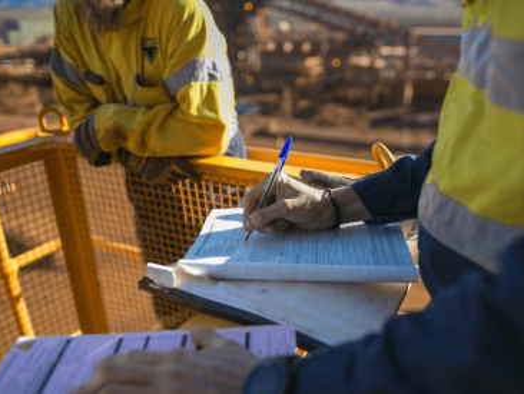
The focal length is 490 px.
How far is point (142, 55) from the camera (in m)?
0.911
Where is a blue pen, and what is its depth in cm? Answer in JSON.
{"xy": [274, 176], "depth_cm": 60.8}
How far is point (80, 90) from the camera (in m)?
1.023
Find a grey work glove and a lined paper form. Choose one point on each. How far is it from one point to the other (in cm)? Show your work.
Grey work glove: pixel (159, 168), depth ≈ 88.5 cm
Lined paper form: pixel (297, 254), depth ≈ 55.1 cm
Gap in the image plane ≈ 27.3 cm
Depth gap = 88.5 - 55.1 = 33.4 cm
Total distance = √(gap in the image plane² + depth gap²) = √(27.3² + 33.4²) = 43.1 cm
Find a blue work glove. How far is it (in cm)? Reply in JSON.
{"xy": [90, 143], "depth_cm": 90.2}
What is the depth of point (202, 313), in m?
0.510
